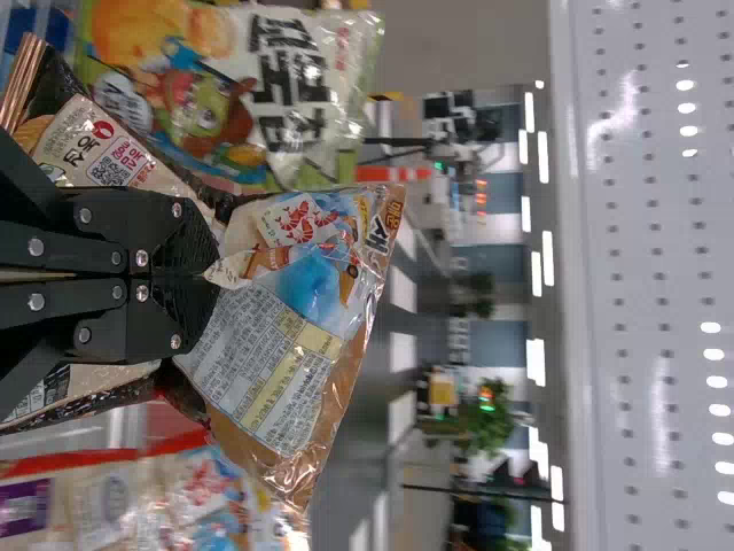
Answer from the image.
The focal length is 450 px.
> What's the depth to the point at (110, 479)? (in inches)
10.2
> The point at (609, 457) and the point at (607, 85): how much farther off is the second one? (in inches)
1.7
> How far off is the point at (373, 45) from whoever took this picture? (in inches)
14.0
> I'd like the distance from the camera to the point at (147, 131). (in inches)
12.2
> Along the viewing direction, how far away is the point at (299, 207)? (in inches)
7.0
